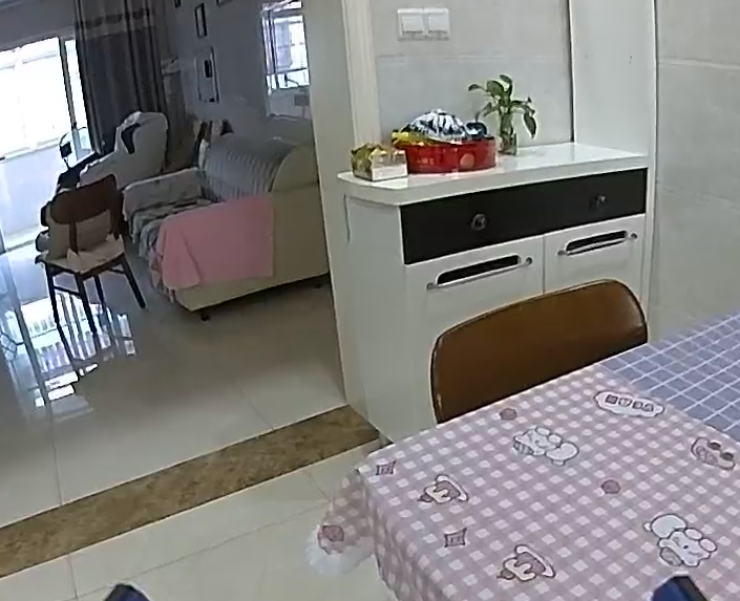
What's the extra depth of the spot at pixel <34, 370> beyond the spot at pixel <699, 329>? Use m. 1.96
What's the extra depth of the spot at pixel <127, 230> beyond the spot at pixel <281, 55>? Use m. 0.68
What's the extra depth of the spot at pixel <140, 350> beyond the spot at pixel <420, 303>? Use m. 1.44
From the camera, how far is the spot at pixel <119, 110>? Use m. 5.96
